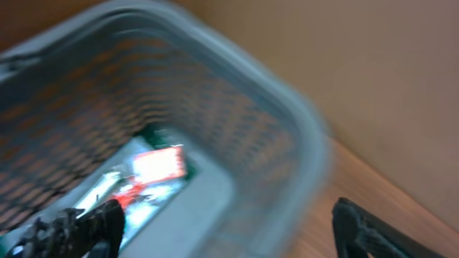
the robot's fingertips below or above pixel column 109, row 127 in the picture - Below.
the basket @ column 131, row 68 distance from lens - 32.8 cm.
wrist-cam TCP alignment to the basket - Left: 13.9 cm / up: 0.6 cm.
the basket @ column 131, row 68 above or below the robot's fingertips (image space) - Above.
